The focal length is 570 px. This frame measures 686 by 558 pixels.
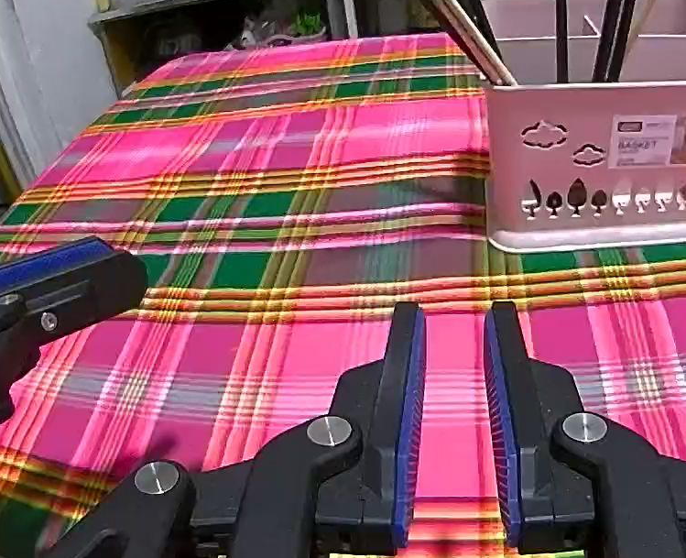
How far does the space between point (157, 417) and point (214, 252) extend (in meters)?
0.142

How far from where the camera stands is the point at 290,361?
312 mm

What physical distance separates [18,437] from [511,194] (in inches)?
13.36

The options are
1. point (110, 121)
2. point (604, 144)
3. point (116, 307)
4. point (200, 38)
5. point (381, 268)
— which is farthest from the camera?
point (200, 38)

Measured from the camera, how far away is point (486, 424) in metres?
0.257

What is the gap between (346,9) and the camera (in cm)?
129.2

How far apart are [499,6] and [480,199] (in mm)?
137

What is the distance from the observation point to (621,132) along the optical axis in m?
0.277

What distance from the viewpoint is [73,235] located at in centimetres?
45.1

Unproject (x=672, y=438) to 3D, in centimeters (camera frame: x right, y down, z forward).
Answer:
(14.7, 8.1, 22.2)

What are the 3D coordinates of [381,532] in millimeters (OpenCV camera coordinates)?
(4, 36, 74)

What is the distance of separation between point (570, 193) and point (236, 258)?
8.89 inches

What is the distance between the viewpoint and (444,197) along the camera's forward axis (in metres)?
0.399

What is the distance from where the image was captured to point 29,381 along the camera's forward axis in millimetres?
332

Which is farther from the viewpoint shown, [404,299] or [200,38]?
[200,38]

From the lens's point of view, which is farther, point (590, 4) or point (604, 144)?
point (590, 4)

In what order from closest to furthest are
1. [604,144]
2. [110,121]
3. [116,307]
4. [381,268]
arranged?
[116,307] → [604,144] → [381,268] → [110,121]

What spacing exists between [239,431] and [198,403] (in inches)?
1.29

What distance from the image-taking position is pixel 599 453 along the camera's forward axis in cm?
7.5

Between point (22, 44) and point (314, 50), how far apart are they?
0.953m

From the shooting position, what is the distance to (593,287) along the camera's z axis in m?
0.303

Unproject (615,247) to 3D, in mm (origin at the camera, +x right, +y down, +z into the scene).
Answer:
(170, -16, 324)

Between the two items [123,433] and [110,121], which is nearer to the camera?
[123,433]
